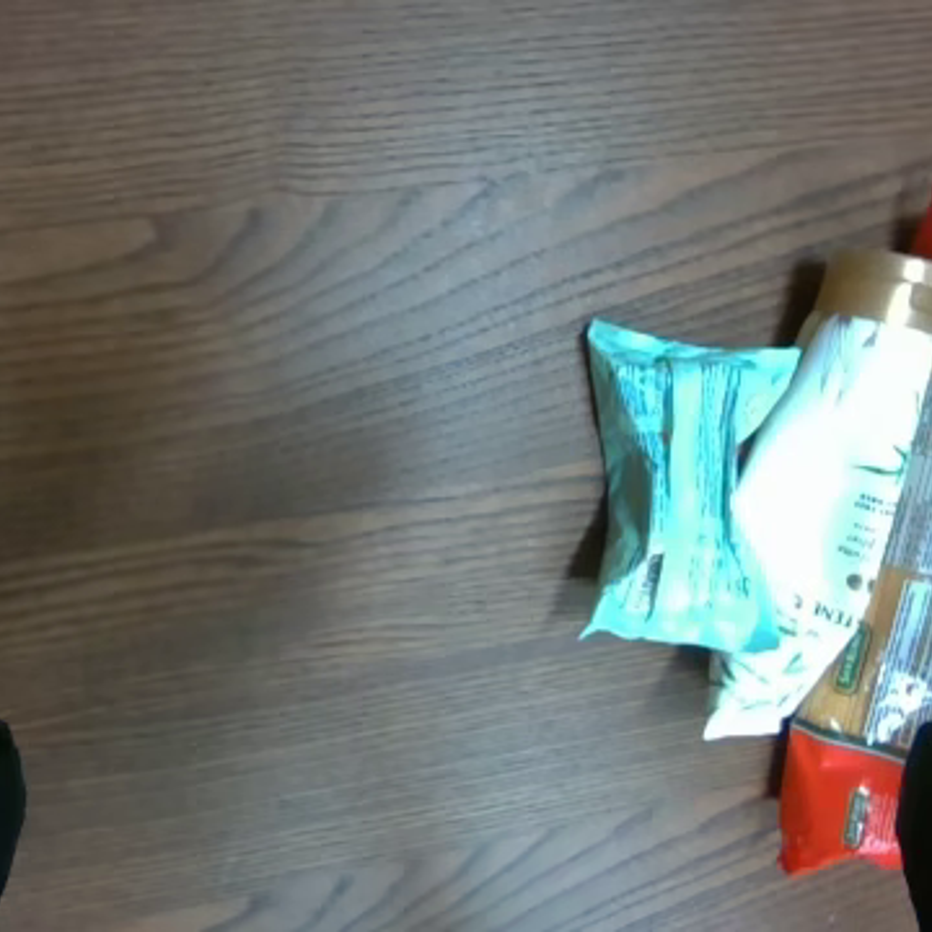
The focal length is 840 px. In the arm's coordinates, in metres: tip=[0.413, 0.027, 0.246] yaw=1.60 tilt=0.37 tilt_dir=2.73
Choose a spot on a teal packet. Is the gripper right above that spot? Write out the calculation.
Teal packet: pixel (684, 397)
Spot straight below the gripper: (343, 476)
Gap right in the image ≈ 0.129 m
Gap up in the image ≈ 0.034 m
Image right, in the arm's axes = (cos(yaw), sin(yaw)) = (cos(1.60), sin(1.60)) = (-0.029, 1.000)
Image up, in the arm's axes = (-sin(yaw), cos(yaw)) = (-1.000, -0.029)
Move = gap right × image right + gap up × image up = 0.129 × (-0.029, 1.000) + 0.034 × (-1.000, -0.029) = (-0.038, 0.128) m
Goal = tip + move = (0.413, 0.027) + (-0.038, 0.128) = (0.375, 0.155) m
Length of the move = √((-0.038)² + 0.128²) = 0.134 m
Lined up (within 0.02 m)? 0.134 ≥ 0.02, so no
